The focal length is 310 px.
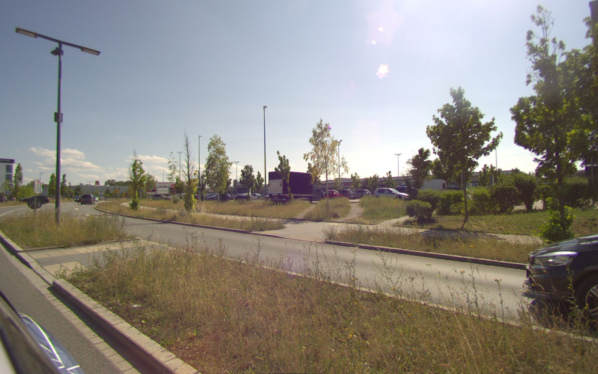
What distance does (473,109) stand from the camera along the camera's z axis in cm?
1432

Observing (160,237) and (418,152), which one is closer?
(160,237)

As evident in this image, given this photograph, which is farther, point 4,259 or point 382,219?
point 382,219

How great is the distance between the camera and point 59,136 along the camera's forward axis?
450 inches

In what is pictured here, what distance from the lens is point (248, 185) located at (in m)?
36.2

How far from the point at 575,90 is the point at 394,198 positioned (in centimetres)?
2608

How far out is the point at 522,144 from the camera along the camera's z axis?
314 inches

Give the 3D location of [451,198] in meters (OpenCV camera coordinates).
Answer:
(9.20, 0.68, 18.20)

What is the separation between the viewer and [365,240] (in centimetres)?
1057

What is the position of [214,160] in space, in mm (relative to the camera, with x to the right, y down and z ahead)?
(-7608, -2314, 29498)

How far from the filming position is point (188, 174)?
19604mm

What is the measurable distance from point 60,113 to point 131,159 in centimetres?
1703

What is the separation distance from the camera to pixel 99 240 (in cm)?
915

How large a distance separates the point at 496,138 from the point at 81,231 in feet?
55.1

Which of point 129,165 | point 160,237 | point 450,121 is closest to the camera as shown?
point 160,237

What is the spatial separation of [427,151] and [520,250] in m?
27.4

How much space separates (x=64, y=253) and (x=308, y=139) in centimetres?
1634

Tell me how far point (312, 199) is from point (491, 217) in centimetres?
2136

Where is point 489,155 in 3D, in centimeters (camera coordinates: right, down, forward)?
(925, -143, 1475)

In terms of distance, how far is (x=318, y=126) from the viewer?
21750 mm

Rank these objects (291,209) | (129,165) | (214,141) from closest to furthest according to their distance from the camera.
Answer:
(291,209) → (129,165) → (214,141)

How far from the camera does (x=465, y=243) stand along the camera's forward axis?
9577 millimetres

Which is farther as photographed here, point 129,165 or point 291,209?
point 129,165
